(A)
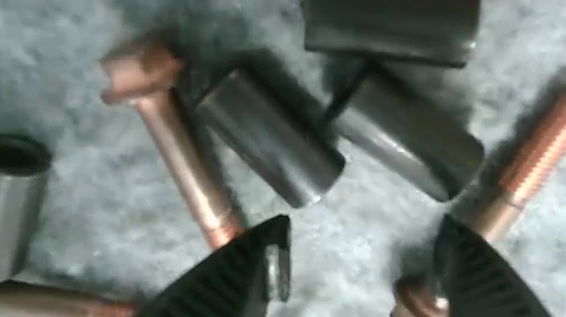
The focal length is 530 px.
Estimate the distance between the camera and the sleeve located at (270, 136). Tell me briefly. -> I'd say 116 millimetres.
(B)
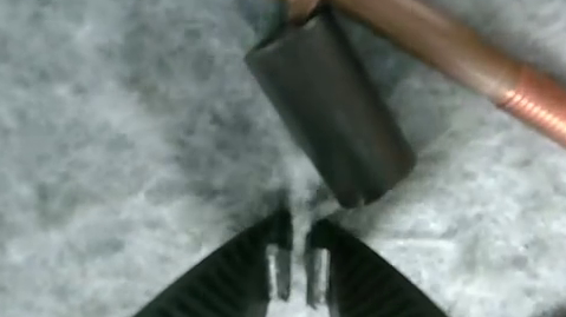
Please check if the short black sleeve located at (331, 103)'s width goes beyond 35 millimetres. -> no
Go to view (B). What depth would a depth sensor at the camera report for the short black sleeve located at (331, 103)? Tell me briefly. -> Roughly 88 millimetres.
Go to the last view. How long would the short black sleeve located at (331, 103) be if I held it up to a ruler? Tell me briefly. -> Around 35 millimetres, longest side.
